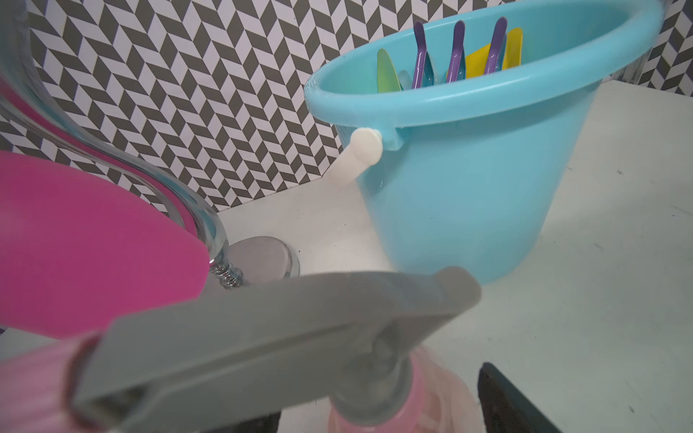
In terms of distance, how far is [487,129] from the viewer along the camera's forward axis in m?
0.119

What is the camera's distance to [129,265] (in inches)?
5.02

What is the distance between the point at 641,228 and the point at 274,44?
1.663 ft

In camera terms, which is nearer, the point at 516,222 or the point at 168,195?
the point at 516,222

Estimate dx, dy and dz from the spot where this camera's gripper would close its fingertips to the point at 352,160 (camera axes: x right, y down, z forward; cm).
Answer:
(-0.4, -8.4, 3.8)

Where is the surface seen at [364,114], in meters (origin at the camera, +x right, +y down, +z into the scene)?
(0.002, -0.053, 0.123)

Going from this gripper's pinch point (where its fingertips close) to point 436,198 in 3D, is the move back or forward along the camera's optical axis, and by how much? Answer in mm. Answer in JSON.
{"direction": "forward", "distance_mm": 60}

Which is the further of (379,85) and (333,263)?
(333,263)

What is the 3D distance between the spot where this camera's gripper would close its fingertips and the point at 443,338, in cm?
14.1

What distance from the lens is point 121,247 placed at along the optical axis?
12.5cm

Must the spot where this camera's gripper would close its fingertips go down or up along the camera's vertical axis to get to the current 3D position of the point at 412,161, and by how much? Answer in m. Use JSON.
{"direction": "up", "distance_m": 0.085}

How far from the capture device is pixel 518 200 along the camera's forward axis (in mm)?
157

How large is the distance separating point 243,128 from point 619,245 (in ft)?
1.745

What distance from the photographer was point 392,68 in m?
0.215

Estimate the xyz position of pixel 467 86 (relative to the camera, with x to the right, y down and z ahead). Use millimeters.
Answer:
(45, -55, 102)

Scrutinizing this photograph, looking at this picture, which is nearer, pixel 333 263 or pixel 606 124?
pixel 333 263

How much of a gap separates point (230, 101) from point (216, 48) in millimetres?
69

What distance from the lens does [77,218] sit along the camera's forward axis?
11.2cm

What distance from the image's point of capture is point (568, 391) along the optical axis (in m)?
0.168

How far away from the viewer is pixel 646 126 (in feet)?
1.135

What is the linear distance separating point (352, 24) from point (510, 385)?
45.9 cm

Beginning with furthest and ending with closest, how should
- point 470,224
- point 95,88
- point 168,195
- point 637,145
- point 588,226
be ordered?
point 95,88 → point 637,145 → point 588,226 → point 168,195 → point 470,224

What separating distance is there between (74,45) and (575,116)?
1.870ft

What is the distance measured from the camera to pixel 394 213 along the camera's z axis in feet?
0.598

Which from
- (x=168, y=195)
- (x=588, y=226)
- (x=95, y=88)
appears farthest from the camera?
(x=95, y=88)

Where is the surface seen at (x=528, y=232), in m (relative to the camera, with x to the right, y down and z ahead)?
(0.133, 0.004, 0.193)

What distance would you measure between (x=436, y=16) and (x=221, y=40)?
33.6 cm
